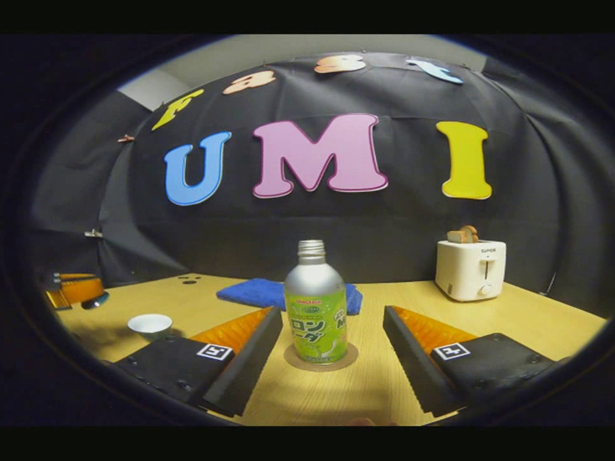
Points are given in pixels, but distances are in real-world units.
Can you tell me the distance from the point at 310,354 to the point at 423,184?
1.704 ft

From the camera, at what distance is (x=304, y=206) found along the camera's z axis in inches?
22.14

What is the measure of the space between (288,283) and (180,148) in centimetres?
74.2

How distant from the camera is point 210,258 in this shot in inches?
26.03

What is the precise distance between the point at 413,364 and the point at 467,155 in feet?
2.087

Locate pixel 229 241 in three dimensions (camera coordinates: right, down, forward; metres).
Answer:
(-0.256, 0.037, 0.633)

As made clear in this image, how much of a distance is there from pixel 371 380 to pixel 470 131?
0.743 metres

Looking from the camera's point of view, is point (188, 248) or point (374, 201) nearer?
point (374, 201)

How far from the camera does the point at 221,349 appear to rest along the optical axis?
0.241ft

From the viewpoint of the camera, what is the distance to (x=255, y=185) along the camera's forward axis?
58.5 centimetres

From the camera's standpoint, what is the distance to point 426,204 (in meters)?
0.481

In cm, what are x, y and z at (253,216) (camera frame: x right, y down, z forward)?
(-16.5, -5.0, 60.2)

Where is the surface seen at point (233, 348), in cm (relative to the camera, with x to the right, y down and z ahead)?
(-4.0, 6.7, 8.2)

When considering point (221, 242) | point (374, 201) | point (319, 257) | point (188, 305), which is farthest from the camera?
point (221, 242)

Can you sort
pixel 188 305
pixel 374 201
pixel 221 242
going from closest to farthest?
pixel 188 305, pixel 374 201, pixel 221 242

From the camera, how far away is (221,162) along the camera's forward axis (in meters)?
0.595

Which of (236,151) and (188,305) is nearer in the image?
(188,305)

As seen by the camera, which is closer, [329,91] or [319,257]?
[319,257]

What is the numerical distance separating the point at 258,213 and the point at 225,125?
15.48 inches

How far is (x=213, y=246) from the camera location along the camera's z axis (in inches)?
25.59

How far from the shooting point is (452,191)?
1.483 ft

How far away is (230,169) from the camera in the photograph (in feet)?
1.971

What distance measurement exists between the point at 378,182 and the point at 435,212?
0.188 m
